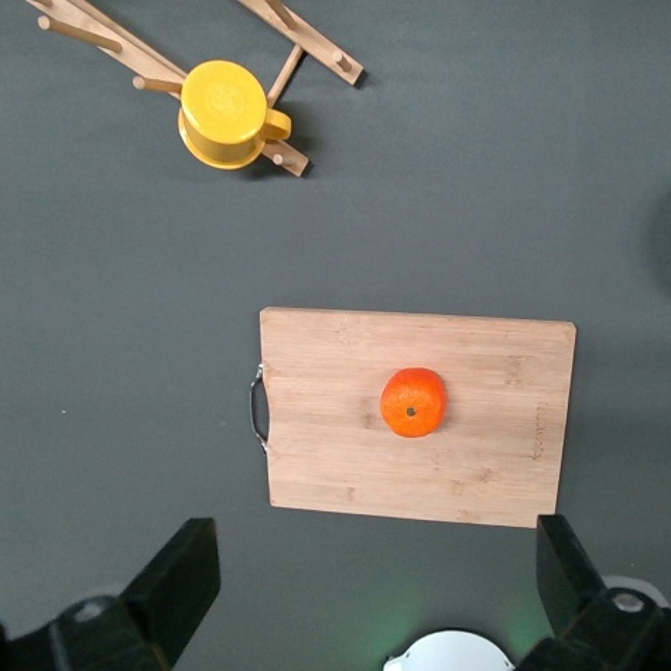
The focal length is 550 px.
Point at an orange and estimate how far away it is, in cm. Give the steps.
Location: (414, 396)
Edges: (413, 367), (413, 437)
Size in the image = 437 - 367 = 70 px
Actual size: about 7.0 cm
Depth = focal length * actual size / size in the image = 550 * 7.0 / 70 = 55.0 cm
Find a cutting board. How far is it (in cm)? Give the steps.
Location: (486, 469)
Edges: (269, 409), (564, 425)
Size in the image = sqrt((564 - 269)^2 + (425 - 409)^2) = 295 px
Actual size: about 32.4 cm
Depth = focal length * actual size / size in the image = 550 * 32.4 / 295 = 60.4 cm
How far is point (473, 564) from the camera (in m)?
0.653
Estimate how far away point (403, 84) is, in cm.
52.2
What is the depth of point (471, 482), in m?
0.612
